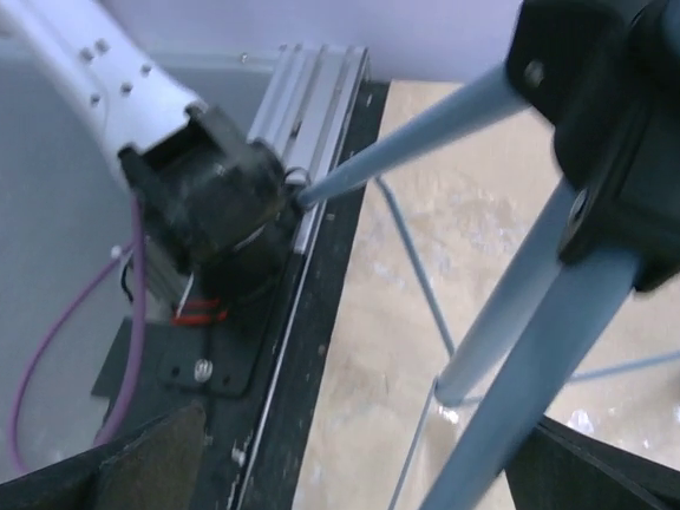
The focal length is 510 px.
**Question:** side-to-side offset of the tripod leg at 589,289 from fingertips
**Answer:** Right by 4.7 centimetres.

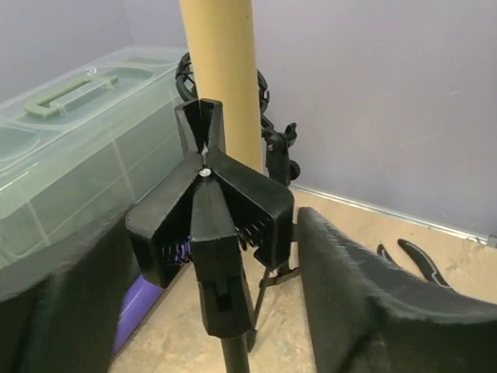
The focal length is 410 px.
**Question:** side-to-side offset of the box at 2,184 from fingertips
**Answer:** Left by 19.1 centimetres.

